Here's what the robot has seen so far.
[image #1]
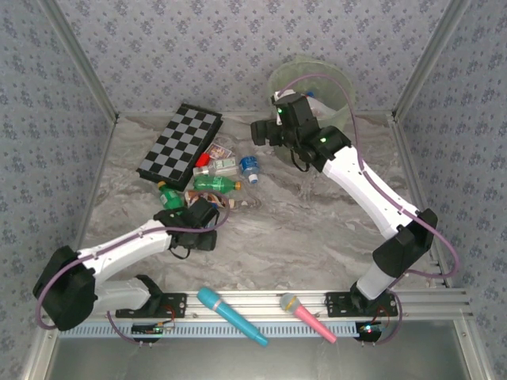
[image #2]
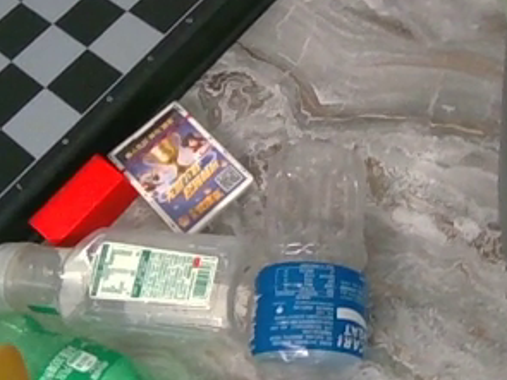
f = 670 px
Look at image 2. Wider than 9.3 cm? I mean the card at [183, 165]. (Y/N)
N

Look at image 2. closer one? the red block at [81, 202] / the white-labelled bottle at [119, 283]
The white-labelled bottle

